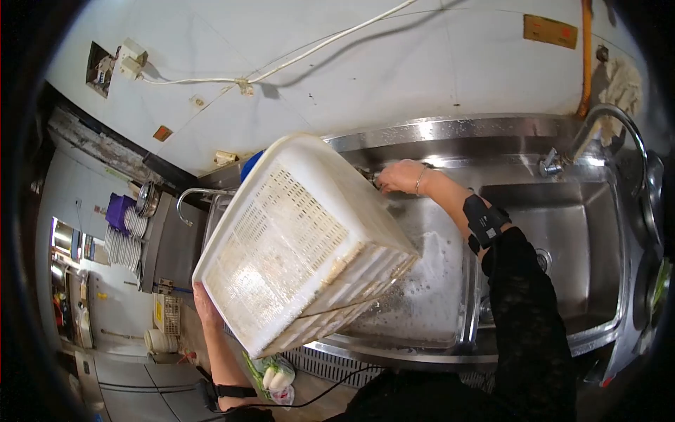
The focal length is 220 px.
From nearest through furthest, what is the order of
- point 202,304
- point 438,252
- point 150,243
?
point 202,304
point 438,252
point 150,243

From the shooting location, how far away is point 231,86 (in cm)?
43.8

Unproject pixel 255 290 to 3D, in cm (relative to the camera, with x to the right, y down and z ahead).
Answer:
(-14.6, 12.7, 30.1)

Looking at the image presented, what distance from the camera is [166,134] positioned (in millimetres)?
609

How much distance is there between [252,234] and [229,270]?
0.09 m

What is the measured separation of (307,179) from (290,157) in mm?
53

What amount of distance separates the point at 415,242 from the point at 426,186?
271mm

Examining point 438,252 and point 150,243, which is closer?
point 438,252

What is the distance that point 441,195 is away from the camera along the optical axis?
0.36m

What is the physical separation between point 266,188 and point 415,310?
1.663 feet

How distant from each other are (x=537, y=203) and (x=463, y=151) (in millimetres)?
392

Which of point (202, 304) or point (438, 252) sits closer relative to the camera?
point (202, 304)

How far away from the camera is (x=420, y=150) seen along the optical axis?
62.3cm

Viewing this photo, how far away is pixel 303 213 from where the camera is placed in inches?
11.23

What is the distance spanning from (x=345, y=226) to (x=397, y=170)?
224 mm

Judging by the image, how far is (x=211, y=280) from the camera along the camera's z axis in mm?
348

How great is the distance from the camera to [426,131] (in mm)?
463

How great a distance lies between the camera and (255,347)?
0.29 m

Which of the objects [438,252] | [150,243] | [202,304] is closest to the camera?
[202,304]

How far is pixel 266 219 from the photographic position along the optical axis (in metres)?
0.31

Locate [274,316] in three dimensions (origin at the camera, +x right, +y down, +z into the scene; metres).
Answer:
(-0.112, 0.160, 0.282)

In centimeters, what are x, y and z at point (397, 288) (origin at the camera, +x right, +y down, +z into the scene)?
(14.1, 23.3, 59.6)
